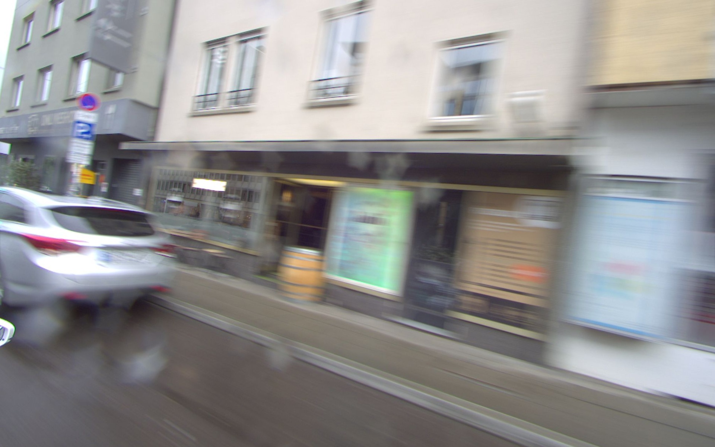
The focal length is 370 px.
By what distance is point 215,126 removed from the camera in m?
9.47

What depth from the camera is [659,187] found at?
429 centimetres

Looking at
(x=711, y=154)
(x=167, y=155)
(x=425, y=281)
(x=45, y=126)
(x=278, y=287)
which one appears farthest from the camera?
(x=45, y=126)

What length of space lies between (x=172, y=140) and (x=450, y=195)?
843cm

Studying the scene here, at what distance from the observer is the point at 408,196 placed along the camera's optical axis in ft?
20.2

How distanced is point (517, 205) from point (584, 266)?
1.16m

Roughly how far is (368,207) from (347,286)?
143 cm

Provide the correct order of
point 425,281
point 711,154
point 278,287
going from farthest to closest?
point 278,287 > point 425,281 > point 711,154

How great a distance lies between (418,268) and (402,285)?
412 millimetres

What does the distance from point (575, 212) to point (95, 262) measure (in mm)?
5888

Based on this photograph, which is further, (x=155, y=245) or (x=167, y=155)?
(x=167, y=155)

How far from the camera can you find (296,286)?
21.1 feet

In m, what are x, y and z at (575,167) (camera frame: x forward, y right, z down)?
(4.65, 2.74, -0.80)

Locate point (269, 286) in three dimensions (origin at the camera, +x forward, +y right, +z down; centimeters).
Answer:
(766, -188, 106)

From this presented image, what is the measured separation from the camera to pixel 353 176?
686 cm

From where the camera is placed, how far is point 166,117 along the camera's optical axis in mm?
10905

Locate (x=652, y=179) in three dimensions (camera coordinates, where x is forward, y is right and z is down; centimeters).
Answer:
(427, 341, -60)

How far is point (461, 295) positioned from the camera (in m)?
5.47

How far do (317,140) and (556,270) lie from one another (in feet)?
16.2

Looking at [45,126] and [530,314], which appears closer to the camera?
[530,314]

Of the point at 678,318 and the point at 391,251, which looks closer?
the point at 678,318

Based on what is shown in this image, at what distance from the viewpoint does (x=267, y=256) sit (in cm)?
825

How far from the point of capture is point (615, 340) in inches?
178
